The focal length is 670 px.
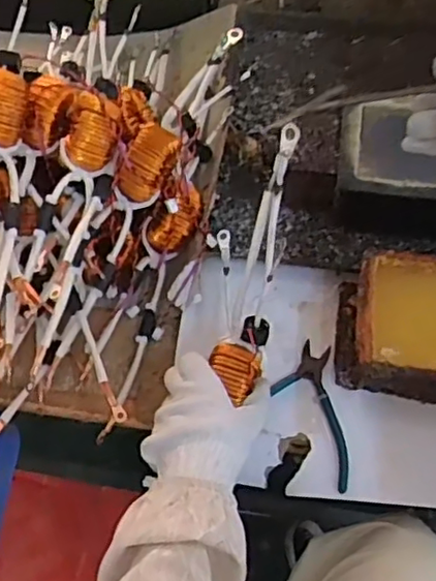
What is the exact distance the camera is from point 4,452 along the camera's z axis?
69.7 centimetres

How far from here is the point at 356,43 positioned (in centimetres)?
96.0

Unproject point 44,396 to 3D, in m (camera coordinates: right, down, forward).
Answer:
(-0.187, 0.115, 0.709)

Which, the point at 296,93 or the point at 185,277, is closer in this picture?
the point at 185,277

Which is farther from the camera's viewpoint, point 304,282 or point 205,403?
point 304,282

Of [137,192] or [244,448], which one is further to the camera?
[137,192]

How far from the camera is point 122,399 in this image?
2.326 ft

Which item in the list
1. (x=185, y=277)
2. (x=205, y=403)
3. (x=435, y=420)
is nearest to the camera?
(x=205, y=403)

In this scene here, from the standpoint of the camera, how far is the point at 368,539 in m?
0.632

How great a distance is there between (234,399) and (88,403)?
0.660 ft

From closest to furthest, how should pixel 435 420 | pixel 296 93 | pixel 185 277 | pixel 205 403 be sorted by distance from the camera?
pixel 205 403, pixel 435 420, pixel 185 277, pixel 296 93

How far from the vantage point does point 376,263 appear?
68.8 cm

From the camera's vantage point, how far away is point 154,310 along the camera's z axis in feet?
2.443

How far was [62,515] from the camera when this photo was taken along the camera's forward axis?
697 millimetres

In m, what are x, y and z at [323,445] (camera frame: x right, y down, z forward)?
(0.103, 0.152, 0.653)

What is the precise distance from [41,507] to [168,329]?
0.766 feet

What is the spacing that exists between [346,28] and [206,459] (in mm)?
717

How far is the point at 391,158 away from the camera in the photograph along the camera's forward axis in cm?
74.8

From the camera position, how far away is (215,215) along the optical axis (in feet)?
2.615

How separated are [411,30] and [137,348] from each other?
0.630m

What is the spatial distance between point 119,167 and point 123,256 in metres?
0.102

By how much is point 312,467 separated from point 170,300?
0.232m

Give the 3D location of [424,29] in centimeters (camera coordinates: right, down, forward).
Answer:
(29.7, -37.7, 99.0)
